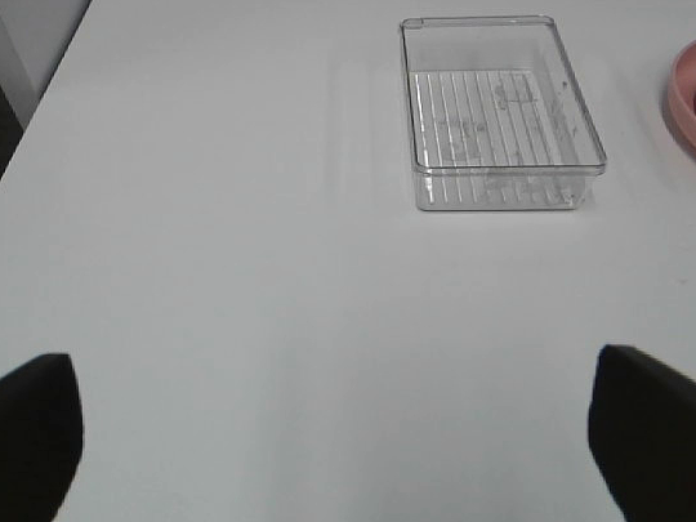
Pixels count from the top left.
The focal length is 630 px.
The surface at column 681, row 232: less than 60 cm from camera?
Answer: Yes.
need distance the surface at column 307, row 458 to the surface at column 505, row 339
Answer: Looks like 145 mm.
